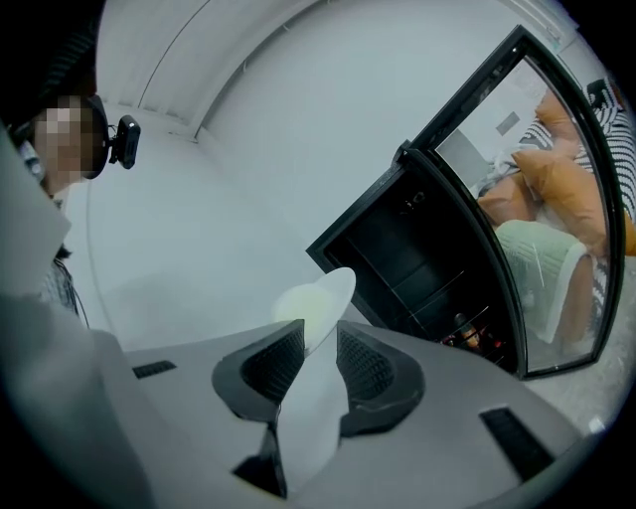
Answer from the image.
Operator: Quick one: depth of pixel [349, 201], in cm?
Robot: Approximately 84.2 cm.
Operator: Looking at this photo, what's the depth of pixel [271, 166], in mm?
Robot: Approximately 942 mm.
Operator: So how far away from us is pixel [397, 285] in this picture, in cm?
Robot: Approximately 64.6 cm.
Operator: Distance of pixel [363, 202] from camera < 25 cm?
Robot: No.
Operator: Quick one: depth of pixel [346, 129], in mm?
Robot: Approximately 761 mm.
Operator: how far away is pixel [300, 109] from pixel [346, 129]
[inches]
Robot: Approximately 14.7 in.
